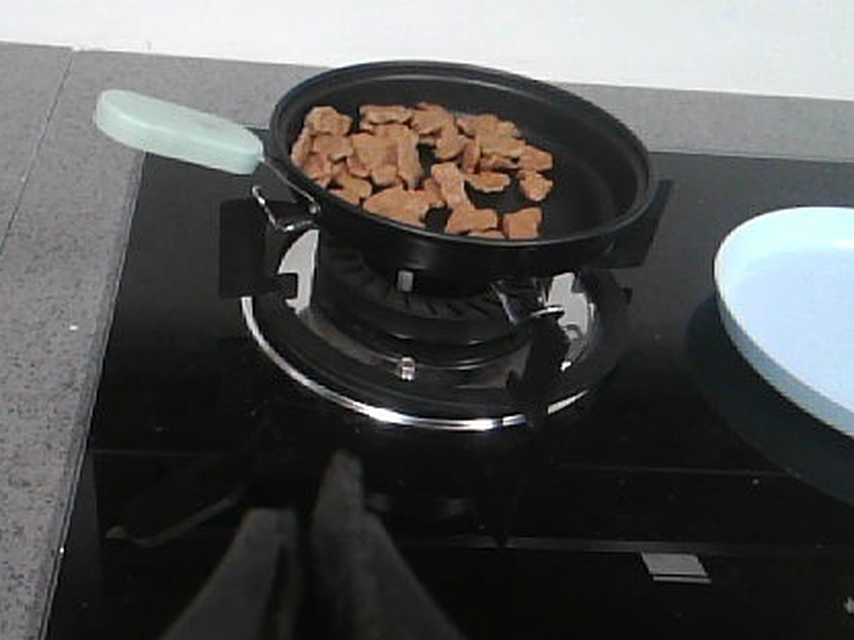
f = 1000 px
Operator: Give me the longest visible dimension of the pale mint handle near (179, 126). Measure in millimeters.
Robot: ~63 millimeters.
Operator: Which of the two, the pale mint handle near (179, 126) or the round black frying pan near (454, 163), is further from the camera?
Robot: The round black frying pan.
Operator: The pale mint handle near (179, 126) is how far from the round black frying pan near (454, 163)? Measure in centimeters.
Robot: ~14.6 centimeters.
